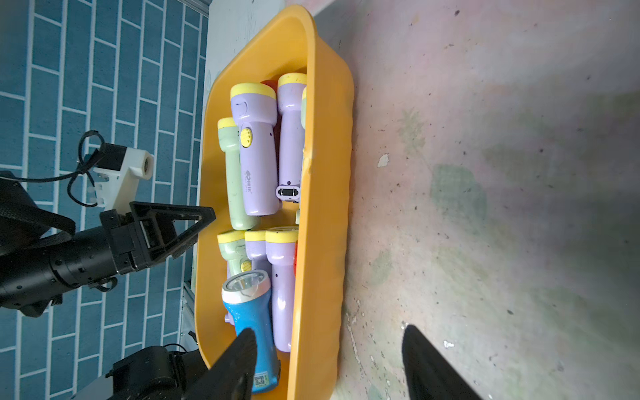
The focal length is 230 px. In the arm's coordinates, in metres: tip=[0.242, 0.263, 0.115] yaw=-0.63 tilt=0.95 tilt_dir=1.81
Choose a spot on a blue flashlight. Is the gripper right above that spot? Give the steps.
Blue flashlight: at (251, 319)
Going straight down, the gripper lands at: (429, 291)
Gap right in the image: about -0.141 m
Gap up in the image: about -0.039 m
Image right, in the arm's axes = (cos(yaw), sin(yaw)) = (cos(-0.63), sin(-0.63)) = (0.808, -0.589)
Image up, in the arm's axes = (-sin(yaw), cos(yaw)) = (0.589, 0.808)
Move = gap right * image right + gap up * image up = -0.141 * (0.808, -0.589) + (-0.039) * (0.589, 0.808) = (-0.137, 0.052) m
Target = tip + move = (0.242, 0.263) + (-0.137, 0.052) = (0.105, 0.315) m
Distance to move = sqrt((-0.137)^2 + 0.052^2) = 0.147 m
Lined up (within 0.02 m)? 0.147 >= 0.02, so no
